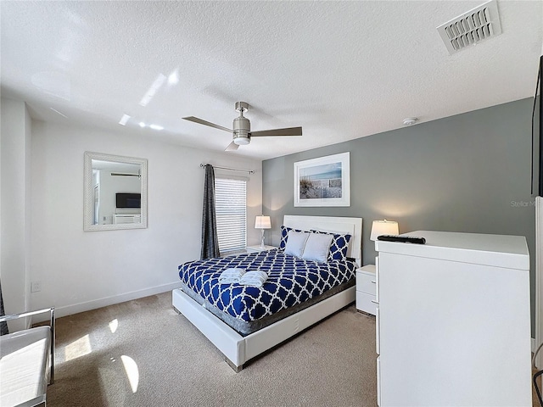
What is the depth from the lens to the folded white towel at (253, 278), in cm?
241.8
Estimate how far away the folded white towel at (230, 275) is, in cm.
255.9
